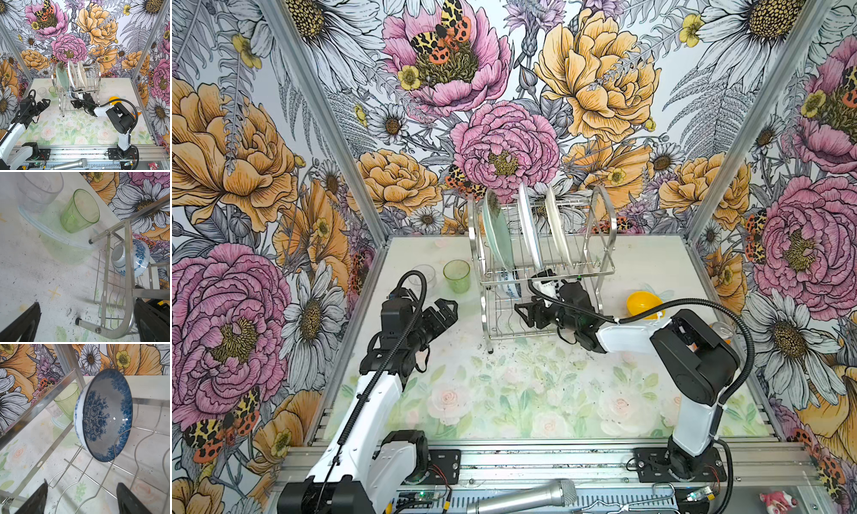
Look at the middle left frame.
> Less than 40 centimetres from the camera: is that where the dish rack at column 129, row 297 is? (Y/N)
Y
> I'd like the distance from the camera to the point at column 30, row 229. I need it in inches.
8.8 inches
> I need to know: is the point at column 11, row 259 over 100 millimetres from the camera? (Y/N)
Y
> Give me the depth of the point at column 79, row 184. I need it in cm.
36.9 centimetres
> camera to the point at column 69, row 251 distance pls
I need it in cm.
27.9 centimetres
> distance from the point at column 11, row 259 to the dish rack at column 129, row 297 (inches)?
9.0 inches
